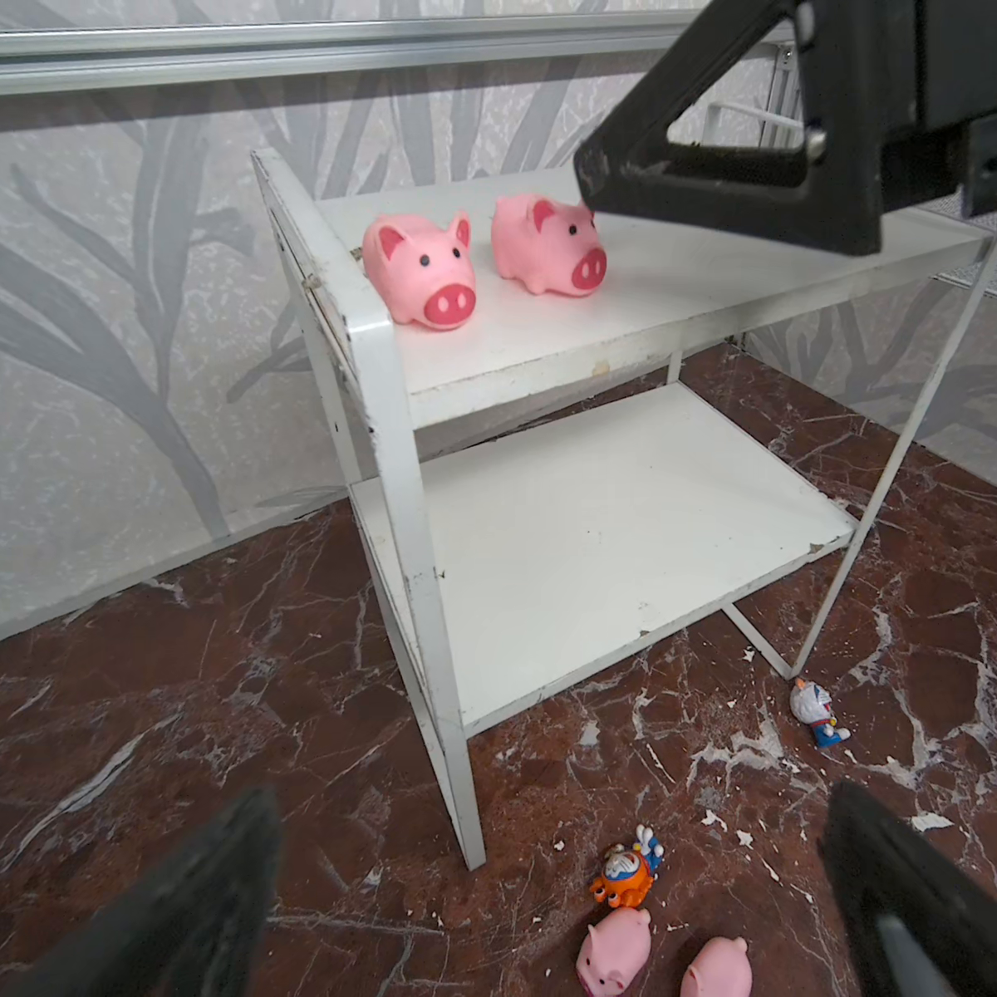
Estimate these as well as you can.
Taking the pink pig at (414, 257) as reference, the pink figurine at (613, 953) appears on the right side in the photo.
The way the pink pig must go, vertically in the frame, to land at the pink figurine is down.
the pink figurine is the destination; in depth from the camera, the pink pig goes farther
